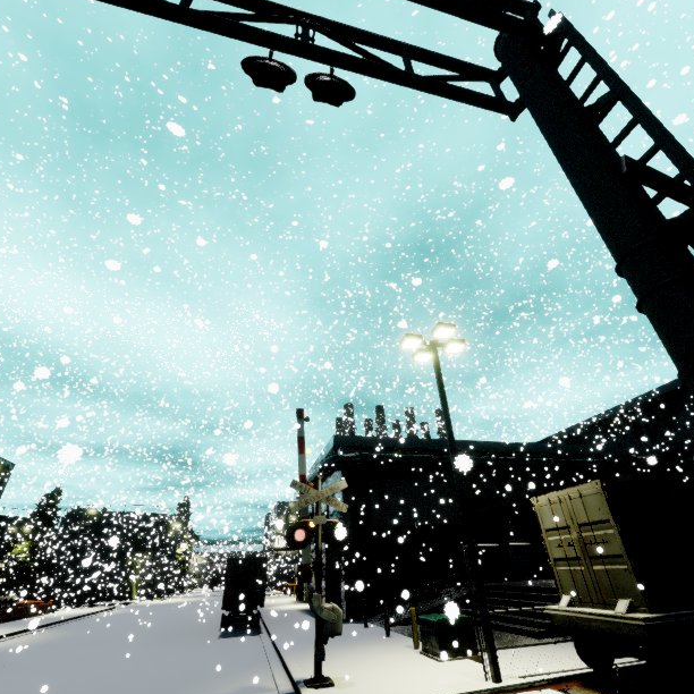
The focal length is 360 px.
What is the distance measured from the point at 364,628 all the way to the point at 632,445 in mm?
33265

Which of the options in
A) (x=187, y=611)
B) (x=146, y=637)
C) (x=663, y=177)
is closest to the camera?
(x=663, y=177)

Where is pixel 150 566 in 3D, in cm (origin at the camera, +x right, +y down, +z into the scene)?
(-3139, 3521, 5740)

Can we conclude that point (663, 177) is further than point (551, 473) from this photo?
No

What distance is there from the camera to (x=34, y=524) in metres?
55.1

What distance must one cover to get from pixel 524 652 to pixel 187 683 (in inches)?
432

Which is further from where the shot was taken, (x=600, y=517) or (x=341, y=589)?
(x=341, y=589)

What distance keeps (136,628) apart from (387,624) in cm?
1931

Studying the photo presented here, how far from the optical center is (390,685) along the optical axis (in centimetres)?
886

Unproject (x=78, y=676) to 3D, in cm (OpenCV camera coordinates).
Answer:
(-930, 1146, 1241)

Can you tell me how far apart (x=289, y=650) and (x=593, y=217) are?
55.2ft

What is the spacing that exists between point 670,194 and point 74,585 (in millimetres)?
73859

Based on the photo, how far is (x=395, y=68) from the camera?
4.56 m

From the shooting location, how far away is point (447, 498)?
25.9 m

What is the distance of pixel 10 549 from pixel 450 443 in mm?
76498

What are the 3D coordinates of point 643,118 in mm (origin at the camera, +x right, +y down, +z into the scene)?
(2936, -2250, 3624)

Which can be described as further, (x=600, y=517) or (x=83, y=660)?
(x=83, y=660)

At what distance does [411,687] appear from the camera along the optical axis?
339 inches

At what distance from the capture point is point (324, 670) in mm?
10466

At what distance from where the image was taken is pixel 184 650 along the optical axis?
1601cm

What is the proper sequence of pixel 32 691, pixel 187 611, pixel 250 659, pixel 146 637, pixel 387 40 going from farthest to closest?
pixel 187 611, pixel 146 637, pixel 250 659, pixel 32 691, pixel 387 40

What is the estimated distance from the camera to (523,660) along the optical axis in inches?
439

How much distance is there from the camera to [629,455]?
1212 inches
